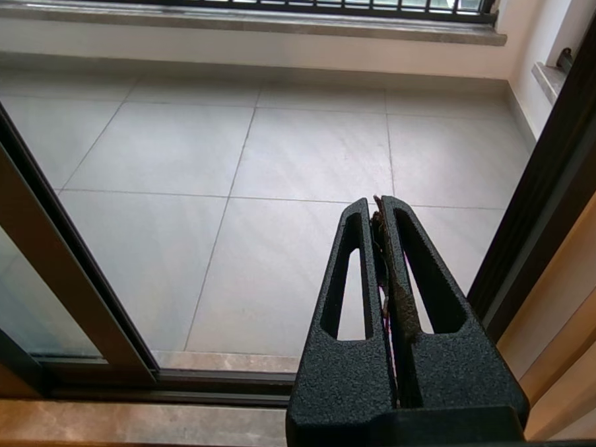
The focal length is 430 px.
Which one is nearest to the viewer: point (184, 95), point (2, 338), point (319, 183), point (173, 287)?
point (2, 338)

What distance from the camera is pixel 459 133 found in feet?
5.765

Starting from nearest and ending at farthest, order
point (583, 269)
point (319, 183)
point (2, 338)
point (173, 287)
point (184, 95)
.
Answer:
point (583, 269) < point (2, 338) < point (173, 287) < point (319, 183) < point (184, 95)

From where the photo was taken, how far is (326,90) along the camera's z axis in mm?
1981

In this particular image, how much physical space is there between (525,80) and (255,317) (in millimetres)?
1518

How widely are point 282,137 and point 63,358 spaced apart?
3.558 ft

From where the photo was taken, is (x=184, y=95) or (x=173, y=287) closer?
(x=173, y=287)

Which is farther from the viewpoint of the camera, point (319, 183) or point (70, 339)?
point (319, 183)

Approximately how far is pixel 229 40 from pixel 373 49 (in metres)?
0.643

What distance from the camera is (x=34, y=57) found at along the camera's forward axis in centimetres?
208.2

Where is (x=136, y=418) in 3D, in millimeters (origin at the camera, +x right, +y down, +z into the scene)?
(-364, 447, 1005)

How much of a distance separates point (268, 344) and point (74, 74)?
5.478 feet

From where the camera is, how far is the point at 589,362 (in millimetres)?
522

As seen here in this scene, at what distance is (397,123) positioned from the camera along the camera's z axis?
1.806 meters

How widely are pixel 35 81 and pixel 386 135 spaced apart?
5.250 feet

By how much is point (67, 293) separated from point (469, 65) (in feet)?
6.009

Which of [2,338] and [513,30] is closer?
[2,338]

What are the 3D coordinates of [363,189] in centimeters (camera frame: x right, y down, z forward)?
(24.1, -12.1, 153.8)

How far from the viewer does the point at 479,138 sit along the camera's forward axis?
1727mm

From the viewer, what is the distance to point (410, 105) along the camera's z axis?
1.897 m

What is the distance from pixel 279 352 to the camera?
44.54 inches

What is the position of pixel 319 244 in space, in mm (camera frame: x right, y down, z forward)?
(73, 70, 1372)

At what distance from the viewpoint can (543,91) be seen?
5.142ft
